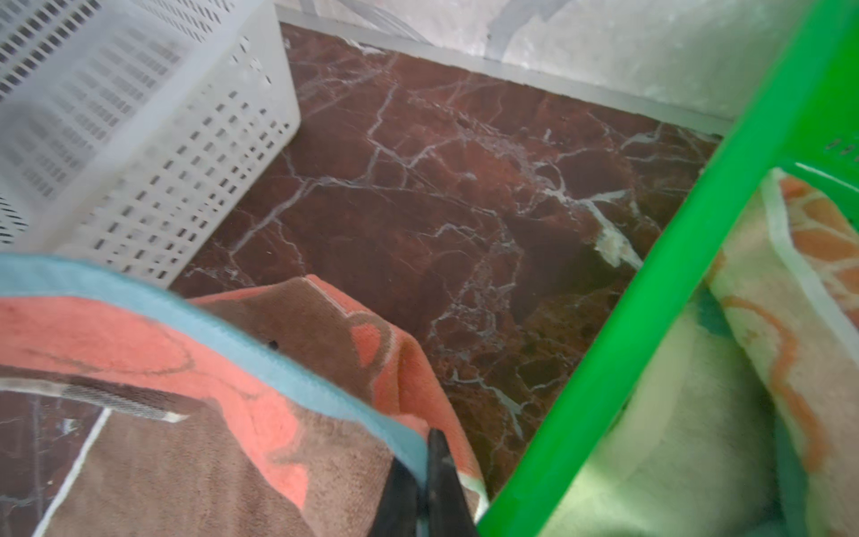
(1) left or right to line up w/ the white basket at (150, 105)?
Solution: left
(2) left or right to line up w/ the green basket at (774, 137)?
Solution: right
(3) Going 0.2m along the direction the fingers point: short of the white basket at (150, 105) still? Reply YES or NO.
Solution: NO
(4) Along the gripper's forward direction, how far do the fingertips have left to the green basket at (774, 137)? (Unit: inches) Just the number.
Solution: 2.0
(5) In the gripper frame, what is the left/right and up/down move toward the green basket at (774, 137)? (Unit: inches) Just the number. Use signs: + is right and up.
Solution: [5.0, 3.1]
